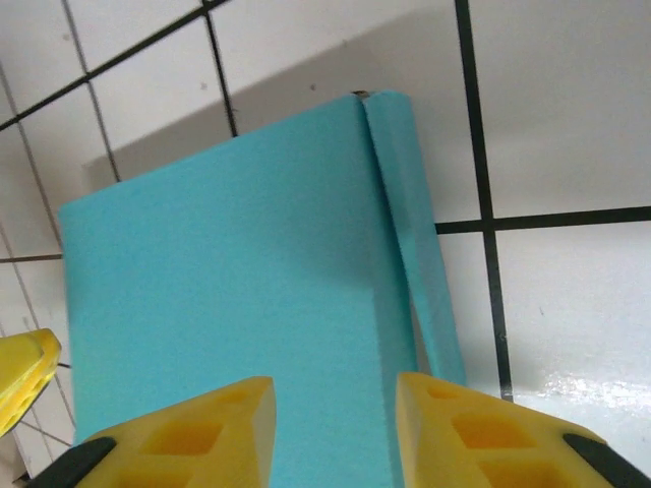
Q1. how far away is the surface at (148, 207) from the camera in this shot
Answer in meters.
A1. 0.173 meters

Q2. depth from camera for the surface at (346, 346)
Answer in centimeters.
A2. 12.4 centimeters

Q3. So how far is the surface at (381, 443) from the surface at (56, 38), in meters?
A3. 0.268 meters

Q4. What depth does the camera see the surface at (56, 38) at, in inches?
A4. 8.9 inches

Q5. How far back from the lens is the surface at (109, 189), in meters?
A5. 0.189 meters

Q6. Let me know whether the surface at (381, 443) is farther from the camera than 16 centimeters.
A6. no

